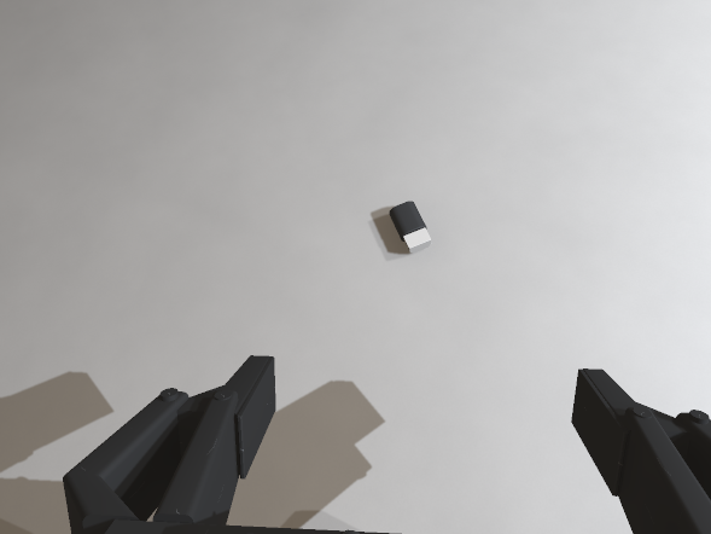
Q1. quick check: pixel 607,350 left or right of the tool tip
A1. Right

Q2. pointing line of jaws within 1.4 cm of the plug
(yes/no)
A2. No

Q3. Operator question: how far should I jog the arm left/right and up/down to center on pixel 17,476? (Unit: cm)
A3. Left by 19 cm; down by 8 cm

